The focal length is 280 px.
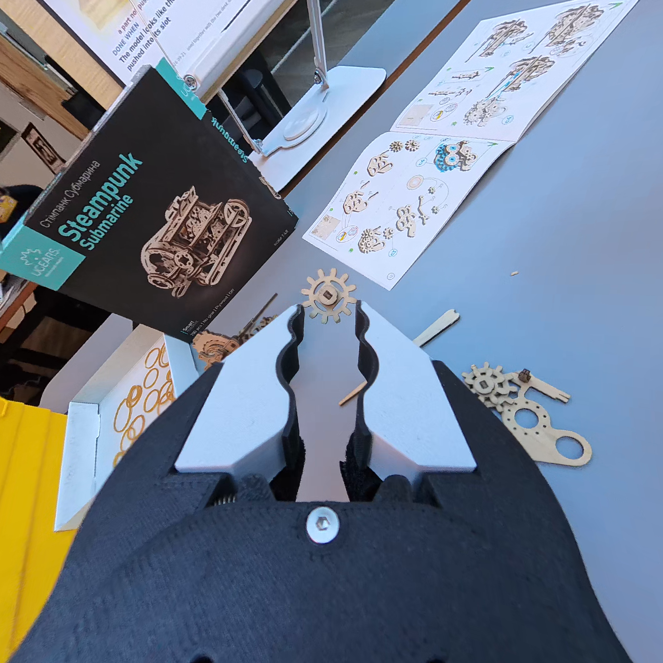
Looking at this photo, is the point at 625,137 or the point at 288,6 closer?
the point at 625,137

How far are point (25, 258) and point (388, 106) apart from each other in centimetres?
38.9

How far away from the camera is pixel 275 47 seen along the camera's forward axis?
340.5 centimetres

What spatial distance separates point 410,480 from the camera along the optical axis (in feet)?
0.209

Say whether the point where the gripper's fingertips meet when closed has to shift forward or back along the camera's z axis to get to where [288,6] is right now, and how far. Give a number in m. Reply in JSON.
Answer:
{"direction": "forward", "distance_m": 0.118}

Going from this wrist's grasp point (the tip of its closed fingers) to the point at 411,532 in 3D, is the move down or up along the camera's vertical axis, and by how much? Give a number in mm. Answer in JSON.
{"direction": "down", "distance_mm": 50}

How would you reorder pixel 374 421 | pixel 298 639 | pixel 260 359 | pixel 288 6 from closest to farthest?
pixel 298 639 < pixel 374 421 < pixel 260 359 < pixel 288 6

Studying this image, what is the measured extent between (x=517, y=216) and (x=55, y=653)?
10.36 inches

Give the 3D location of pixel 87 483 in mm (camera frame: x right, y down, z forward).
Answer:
(-280, 174, 320)

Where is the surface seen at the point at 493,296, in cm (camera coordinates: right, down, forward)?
(10.6, -2.3, 18.2)

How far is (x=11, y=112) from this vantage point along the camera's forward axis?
285.4cm

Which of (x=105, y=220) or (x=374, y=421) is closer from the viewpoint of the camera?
(x=374, y=421)

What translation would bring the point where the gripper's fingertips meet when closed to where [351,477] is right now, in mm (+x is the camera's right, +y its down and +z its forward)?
(14, 110, 29)

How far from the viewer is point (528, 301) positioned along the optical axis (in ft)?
0.560

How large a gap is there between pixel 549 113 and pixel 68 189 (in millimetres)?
371

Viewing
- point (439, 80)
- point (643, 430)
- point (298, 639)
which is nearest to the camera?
point (298, 639)

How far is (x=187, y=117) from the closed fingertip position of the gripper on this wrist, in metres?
0.202

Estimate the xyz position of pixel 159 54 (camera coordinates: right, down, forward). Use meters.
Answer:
(-0.159, -0.255, 0.257)

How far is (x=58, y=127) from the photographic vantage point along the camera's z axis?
9.429 feet

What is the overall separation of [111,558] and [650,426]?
0.197 metres

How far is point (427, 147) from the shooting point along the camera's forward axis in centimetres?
26.2

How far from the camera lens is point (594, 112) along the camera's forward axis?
198 millimetres

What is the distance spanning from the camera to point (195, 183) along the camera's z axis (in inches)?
9.70

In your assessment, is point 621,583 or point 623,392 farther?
point 623,392

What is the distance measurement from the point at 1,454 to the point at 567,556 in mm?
447

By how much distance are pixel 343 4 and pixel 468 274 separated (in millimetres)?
4282

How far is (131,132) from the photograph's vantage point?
20.6 cm
